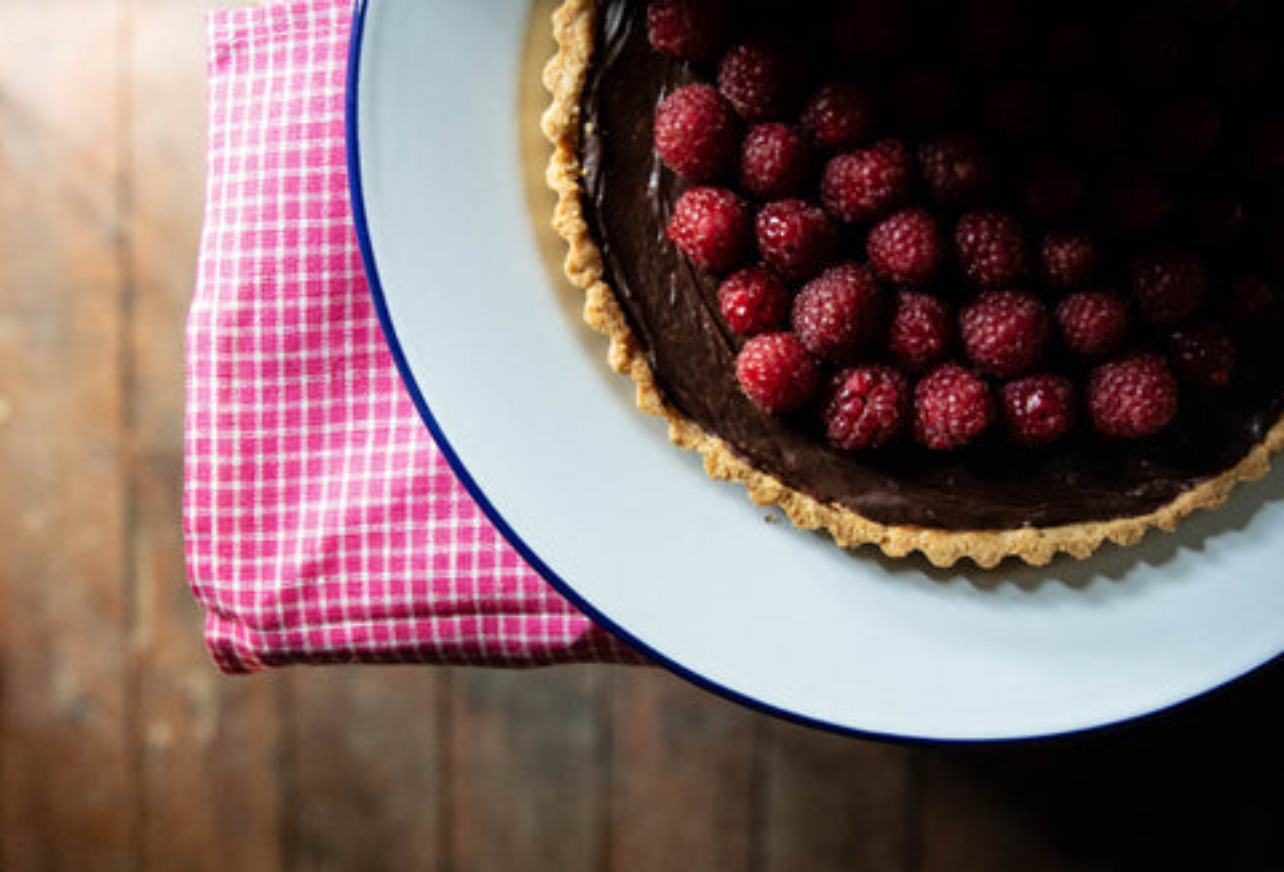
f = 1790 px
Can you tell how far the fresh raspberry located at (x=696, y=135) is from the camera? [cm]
roughly 38.8cm
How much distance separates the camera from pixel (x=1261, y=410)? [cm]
roughly 41.0cm
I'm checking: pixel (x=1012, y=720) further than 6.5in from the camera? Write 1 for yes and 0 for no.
1
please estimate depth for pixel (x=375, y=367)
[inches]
roughly 17.1in
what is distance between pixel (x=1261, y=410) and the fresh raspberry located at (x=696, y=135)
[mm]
roughly 144mm
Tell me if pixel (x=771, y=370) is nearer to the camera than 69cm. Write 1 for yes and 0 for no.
1
